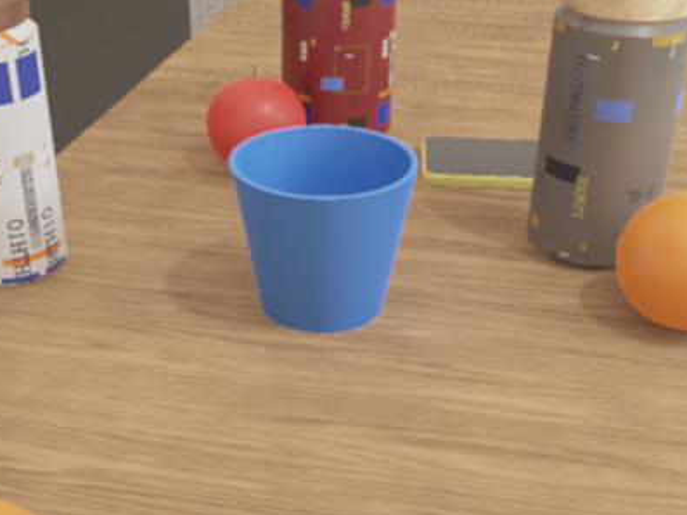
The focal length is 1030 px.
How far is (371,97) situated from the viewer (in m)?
0.708

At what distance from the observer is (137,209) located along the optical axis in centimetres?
63.0

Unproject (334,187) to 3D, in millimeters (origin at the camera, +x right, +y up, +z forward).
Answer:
(-5, 37, 547)

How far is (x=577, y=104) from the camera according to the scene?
1.746ft

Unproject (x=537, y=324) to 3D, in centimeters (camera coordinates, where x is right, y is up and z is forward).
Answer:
(9.8, -3.4, 52.2)

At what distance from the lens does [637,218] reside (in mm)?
510

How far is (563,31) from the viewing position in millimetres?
528

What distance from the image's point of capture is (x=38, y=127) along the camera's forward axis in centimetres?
51.5

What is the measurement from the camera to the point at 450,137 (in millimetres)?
724

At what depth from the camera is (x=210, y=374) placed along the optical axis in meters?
0.476

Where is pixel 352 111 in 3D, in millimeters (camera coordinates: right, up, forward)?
(6, 99, 706)

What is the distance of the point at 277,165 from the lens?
0.535 metres
